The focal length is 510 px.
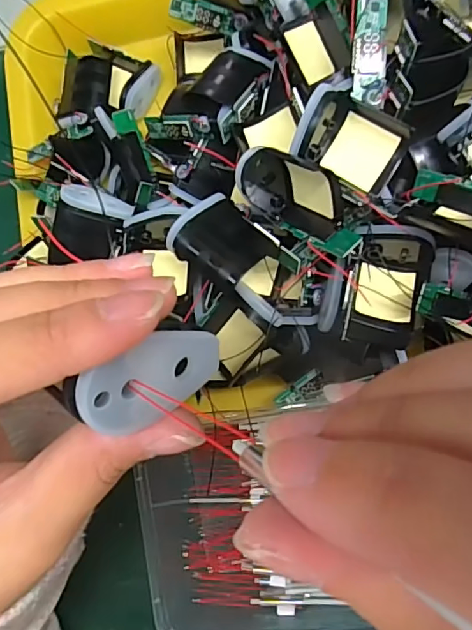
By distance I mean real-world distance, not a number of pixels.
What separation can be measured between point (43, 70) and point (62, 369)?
0.941ft

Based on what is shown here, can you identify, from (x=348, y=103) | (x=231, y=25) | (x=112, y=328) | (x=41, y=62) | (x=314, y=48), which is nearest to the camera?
(x=112, y=328)

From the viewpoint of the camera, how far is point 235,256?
213mm

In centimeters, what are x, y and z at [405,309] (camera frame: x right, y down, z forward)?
(7.5, -0.2, 22.7)

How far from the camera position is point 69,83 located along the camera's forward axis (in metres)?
0.321

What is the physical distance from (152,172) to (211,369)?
21.4cm

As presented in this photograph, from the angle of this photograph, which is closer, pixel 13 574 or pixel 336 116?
pixel 13 574

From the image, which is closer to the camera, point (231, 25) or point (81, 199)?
point (81, 199)

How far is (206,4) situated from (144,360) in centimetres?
24.8

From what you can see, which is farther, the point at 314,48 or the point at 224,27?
the point at 224,27

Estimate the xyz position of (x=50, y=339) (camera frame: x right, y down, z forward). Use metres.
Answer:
(-0.033, 0.004, 0.090)

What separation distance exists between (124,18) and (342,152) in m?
0.180

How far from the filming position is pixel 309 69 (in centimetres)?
23.2

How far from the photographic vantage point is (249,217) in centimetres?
23.2

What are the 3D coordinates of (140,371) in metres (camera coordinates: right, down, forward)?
(-0.020, 0.012, 0.107)

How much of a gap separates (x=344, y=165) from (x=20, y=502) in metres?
0.182

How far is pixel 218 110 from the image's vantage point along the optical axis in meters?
0.254

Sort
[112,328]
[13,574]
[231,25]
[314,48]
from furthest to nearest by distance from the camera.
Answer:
[231,25], [314,48], [13,574], [112,328]

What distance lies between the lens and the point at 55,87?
0.317 metres

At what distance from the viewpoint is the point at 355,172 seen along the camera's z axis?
223mm

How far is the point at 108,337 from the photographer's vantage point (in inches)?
3.65

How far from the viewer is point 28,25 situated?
30.6cm

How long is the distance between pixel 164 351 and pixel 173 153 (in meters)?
0.219
